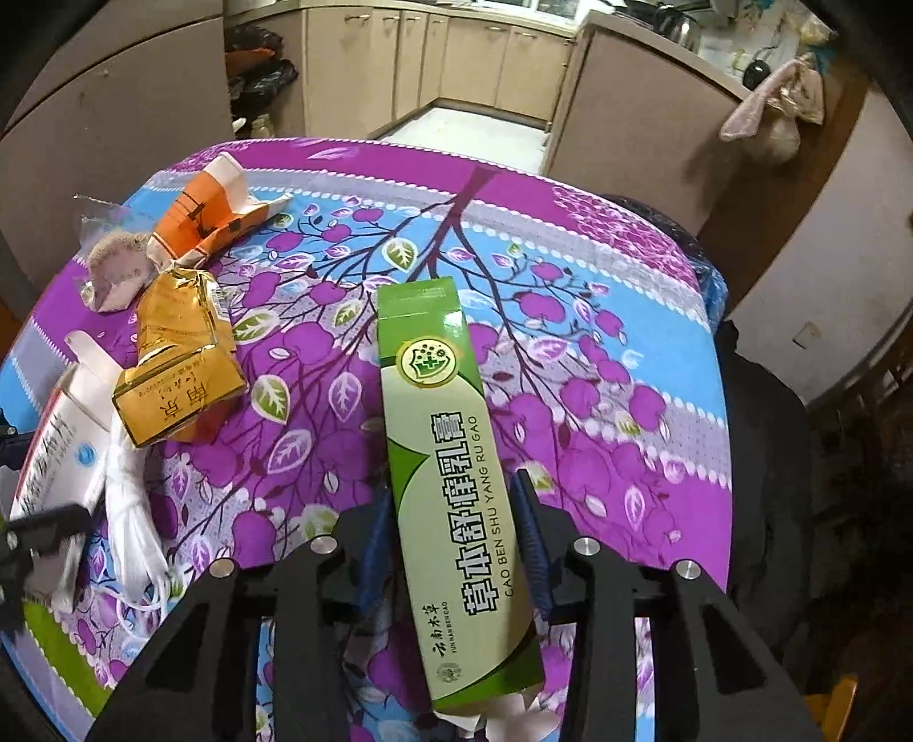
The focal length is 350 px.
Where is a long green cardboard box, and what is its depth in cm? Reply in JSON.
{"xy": [451, 456], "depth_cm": 11.6}
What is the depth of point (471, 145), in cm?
149.3
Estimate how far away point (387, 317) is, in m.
0.146
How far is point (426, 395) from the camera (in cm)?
12.8
